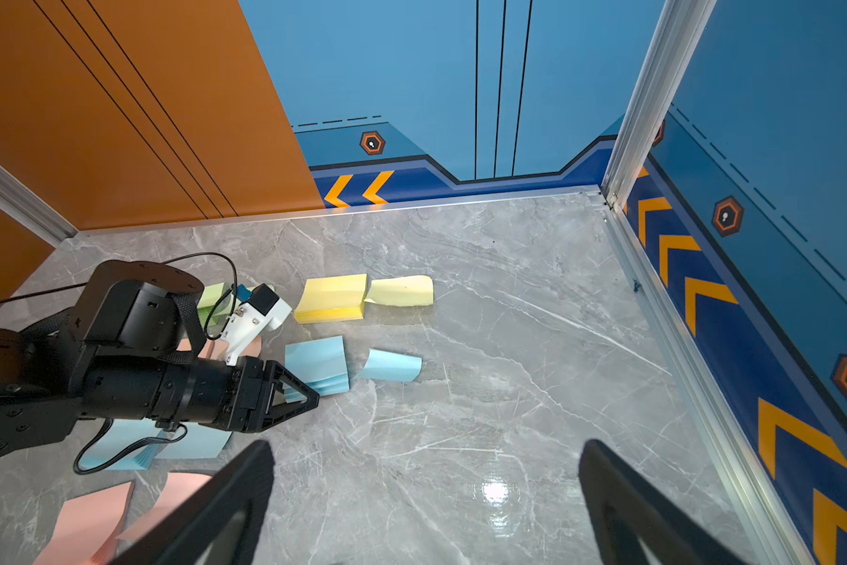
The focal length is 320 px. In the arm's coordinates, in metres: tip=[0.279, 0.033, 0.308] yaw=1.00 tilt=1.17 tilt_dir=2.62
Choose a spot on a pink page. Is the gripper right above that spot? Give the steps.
Pink page: pixel (183, 483)
Going straight down, the gripper lands at: (461, 531)
Gap right in the image ≈ -0.326 m
Gap up in the image ≈ 0.041 m
Image right, in the arm's axes = (cos(yaw), sin(yaw)) = (cos(1.00), sin(1.00)) = (0.540, 0.841)
Image up, in the arm's axes = (-sin(yaw), cos(yaw)) = (-0.841, 0.540)
Move = gap right × image right + gap up × image up = -0.326 × (0.540, 0.841) + 0.041 × (-0.841, 0.540) = (-0.211, -0.252) m
Goal = tip + move = (0.279, 0.033) + (-0.211, -0.252) = (0.068, -0.219) m
Distance to move = √((-0.211)² + (-0.252)²) = 0.329 m
Lined up (within 0.02 m)? 0.329 ≥ 0.02, so no
